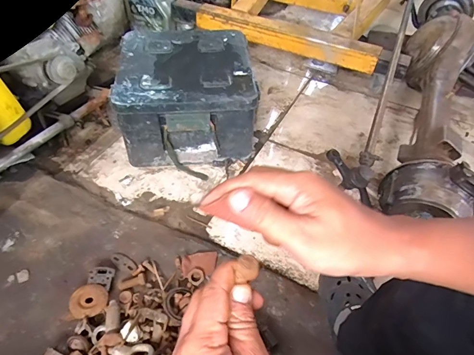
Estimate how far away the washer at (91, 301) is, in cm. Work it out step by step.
Endpoints: (68, 301), (107, 301)
Physical span ≈ 7.9 cm
Span in pixels = 107 − 68 = 39 px
Focal length ≈ 340 px
Depth = focal length × physical span ÷ span in pixels = 340 × 7.9 ÷ 39 = 68.9 cm
